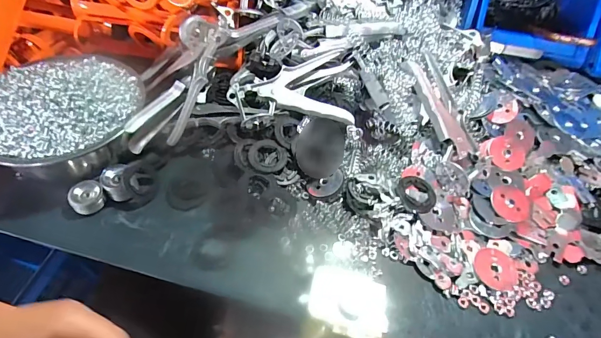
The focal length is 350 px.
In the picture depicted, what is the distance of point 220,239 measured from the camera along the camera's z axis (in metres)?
0.399

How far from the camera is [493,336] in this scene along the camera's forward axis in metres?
0.354

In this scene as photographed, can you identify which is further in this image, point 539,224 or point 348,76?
point 348,76

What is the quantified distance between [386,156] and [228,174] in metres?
0.202

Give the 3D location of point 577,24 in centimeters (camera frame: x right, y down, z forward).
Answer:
(50.5, -26.4, 64.6)

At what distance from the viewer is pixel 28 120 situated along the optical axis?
1.217 feet

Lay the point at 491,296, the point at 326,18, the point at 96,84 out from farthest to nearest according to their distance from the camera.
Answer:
the point at 326,18 > the point at 96,84 > the point at 491,296

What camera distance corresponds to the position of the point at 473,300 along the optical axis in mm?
372

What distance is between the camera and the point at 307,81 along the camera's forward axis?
502 millimetres

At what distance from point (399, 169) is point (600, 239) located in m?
0.250

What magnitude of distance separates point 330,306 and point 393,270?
0.266ft

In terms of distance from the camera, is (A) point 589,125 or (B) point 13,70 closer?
(B) point 13,70

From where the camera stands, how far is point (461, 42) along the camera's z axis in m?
0.480

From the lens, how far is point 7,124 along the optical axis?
36.8 centimetres

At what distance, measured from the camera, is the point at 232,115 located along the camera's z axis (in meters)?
0.481

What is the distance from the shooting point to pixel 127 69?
17.79 inches

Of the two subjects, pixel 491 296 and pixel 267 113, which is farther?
pixel 267 113

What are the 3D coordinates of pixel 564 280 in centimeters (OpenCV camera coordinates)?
(29.4, 12.4, 39.4)

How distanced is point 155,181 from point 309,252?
0.208 meters

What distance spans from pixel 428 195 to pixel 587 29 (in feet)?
1.598

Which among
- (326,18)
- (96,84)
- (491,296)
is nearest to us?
(491,296)

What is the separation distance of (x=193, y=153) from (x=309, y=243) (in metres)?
0.197

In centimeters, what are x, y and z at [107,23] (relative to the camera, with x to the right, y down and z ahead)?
(-30.4, -23.0, 56.0)
